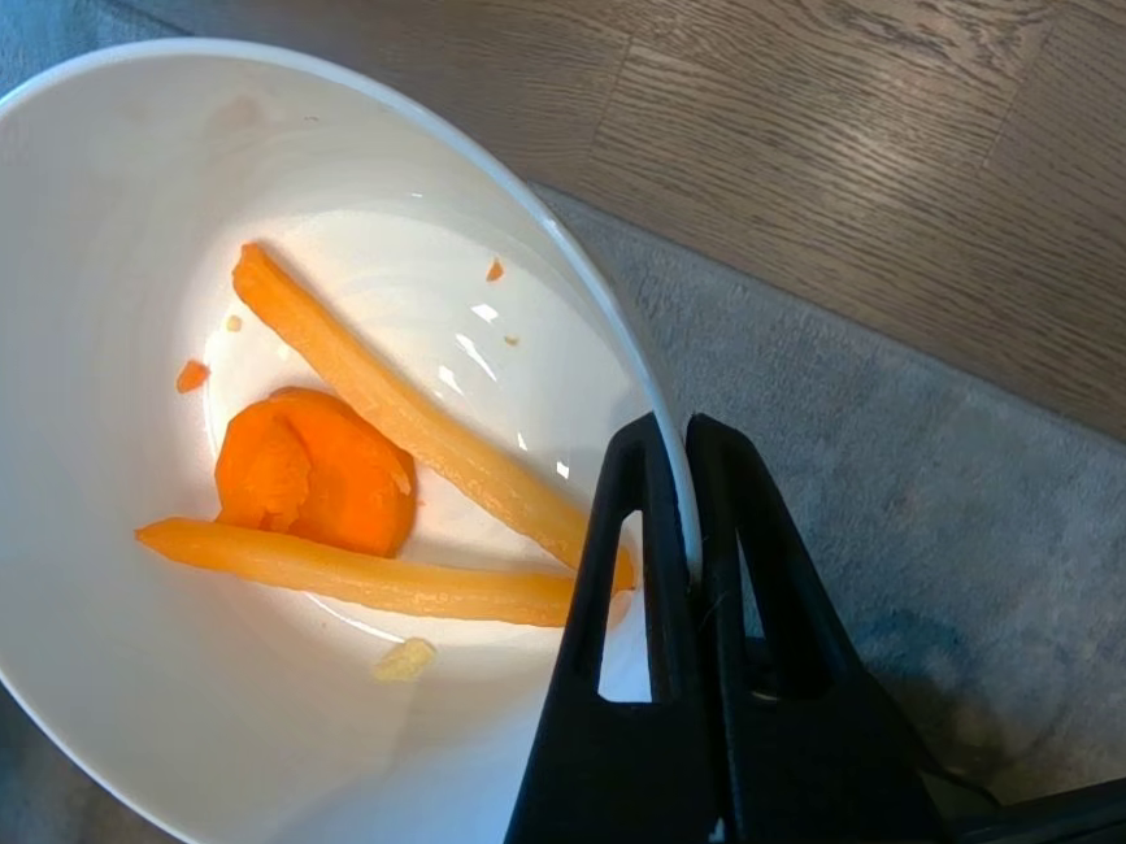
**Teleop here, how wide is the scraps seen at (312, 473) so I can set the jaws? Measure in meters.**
Approximately 0.035 m.

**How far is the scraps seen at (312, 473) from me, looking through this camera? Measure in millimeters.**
Looks like 146 mm.

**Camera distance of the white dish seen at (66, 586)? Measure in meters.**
Looks like 0.138 m.

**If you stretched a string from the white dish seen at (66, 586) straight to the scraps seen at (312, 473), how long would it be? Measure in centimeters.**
It's about 4.3 cm.

